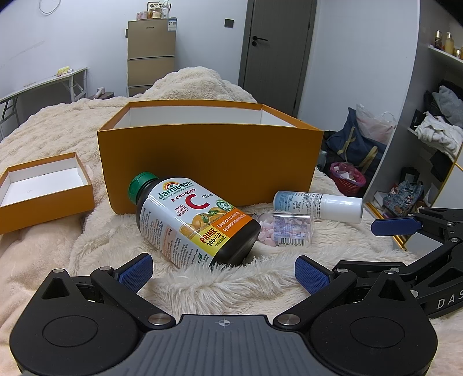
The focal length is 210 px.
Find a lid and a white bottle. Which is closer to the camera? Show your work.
Lid: at (142, 178), depth ≈ 19.2 cm
White bottle: at (317, 205), depth ≈ 22.7 cm
Depths: 19.2 < 22.7
Closer to the camera: lid
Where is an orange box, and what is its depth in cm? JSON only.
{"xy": [245, 151], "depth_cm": 22.4}
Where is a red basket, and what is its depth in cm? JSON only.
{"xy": [349, 188], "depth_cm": 107.1}
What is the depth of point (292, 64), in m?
1.818
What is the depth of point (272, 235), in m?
0.205
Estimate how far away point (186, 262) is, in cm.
15.4
